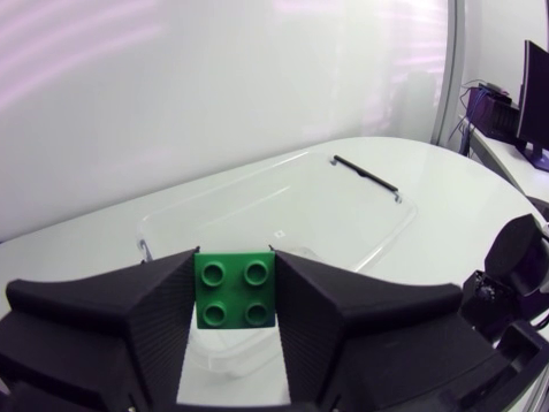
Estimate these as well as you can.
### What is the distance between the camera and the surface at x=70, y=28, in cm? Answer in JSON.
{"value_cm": 29.6}

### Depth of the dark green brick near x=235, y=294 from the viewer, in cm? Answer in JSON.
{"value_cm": 9.7}

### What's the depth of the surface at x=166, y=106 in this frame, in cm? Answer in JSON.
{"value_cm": 50.8}

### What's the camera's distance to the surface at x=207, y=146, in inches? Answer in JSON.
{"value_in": 24.4}

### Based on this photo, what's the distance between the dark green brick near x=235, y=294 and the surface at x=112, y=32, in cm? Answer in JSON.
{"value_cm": 54.0}

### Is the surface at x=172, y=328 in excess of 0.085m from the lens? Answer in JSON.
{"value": false}

